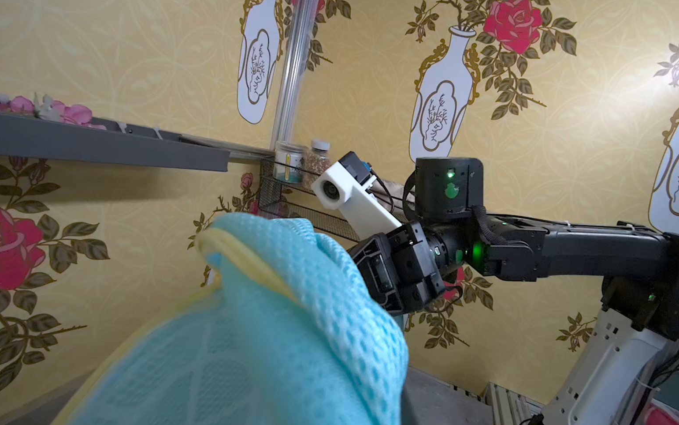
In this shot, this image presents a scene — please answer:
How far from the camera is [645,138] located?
1.860ft

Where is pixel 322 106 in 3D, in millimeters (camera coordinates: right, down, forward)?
(-42, -284, 867)

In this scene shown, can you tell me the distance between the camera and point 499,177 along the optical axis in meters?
0.686

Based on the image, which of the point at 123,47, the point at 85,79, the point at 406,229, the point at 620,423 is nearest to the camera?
the point at 406,229

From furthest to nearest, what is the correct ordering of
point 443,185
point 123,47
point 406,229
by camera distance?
point 123,47 > point 443,185 > point 406,229

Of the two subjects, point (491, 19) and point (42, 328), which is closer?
point (42, 328)

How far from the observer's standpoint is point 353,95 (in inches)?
32.62

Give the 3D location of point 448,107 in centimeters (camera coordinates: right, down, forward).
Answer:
(27.9, -24.8, 72.9)

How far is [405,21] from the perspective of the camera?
0.766m

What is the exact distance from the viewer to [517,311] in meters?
0.687

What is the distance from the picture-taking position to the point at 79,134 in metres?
0.343

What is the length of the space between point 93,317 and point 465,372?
2.672 feet

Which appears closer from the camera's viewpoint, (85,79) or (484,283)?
(85,79)

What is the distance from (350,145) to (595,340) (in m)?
0.663

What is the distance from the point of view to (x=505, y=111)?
67.6 centimetres

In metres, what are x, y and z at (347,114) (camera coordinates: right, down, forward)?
(0.029, -0.257, 0.837)

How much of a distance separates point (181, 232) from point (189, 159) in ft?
0.926

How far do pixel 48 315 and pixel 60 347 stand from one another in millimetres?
63

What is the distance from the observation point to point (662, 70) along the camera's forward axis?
0.553 meters

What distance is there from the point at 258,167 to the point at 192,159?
1.342ft

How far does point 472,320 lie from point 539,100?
20.88 inches

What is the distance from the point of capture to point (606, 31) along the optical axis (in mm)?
591

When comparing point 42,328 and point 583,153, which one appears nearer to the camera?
point 42,328
